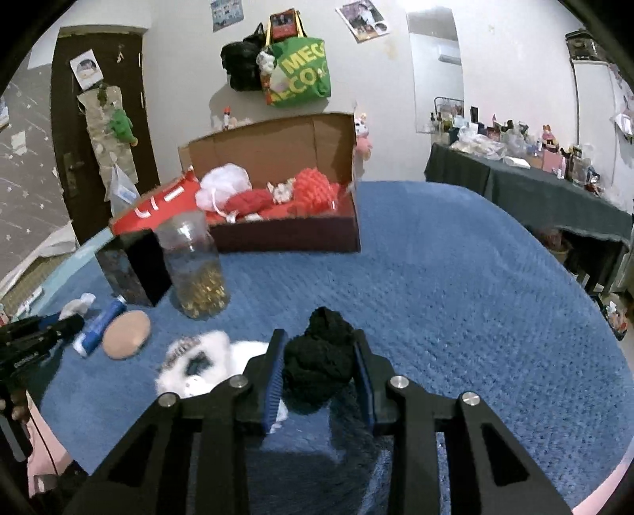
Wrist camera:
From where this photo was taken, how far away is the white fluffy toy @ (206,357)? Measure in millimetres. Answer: I'd say 133mm.
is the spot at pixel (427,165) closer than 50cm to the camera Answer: No
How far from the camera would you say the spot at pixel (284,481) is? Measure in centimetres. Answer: Looks like 8.0cm.
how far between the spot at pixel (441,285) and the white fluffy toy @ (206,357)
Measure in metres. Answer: Straight line: 0.182m.
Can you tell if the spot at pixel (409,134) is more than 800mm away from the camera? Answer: Yes
